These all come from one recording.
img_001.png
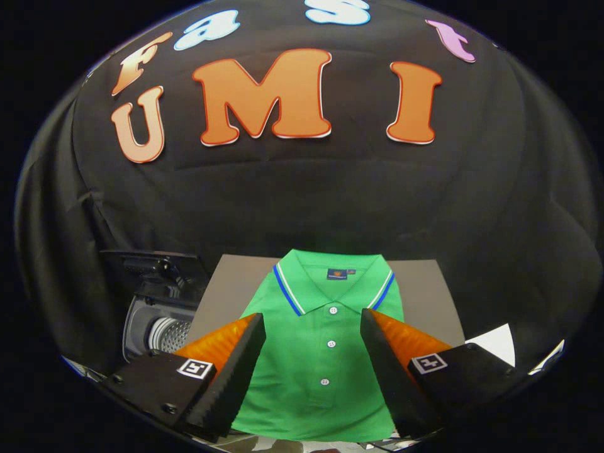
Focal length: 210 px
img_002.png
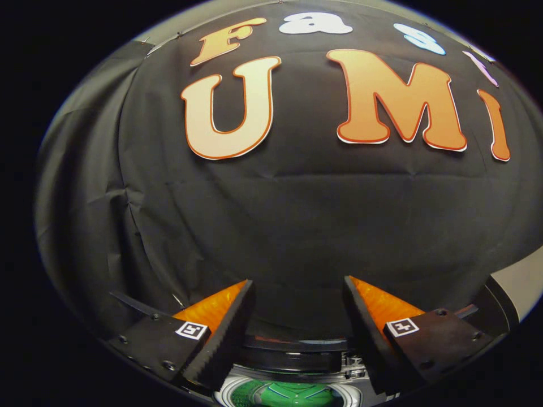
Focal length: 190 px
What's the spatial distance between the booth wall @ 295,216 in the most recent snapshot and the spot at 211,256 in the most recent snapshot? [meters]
Approx. 0.364 m.
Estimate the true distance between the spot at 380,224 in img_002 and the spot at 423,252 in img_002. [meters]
Approx. 0.184 m.
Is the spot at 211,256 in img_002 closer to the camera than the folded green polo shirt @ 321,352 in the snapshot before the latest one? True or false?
False.
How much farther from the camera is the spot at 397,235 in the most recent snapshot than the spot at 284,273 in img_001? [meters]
0.094 m.
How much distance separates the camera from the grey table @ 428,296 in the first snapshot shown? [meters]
Approx. 0.269 m.
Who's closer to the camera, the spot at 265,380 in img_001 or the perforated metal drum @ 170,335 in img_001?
The spot at 265,380 in img_001.
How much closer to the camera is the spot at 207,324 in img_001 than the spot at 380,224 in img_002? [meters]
0.145 m.
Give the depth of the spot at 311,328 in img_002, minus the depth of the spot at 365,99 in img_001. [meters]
0.193 m.
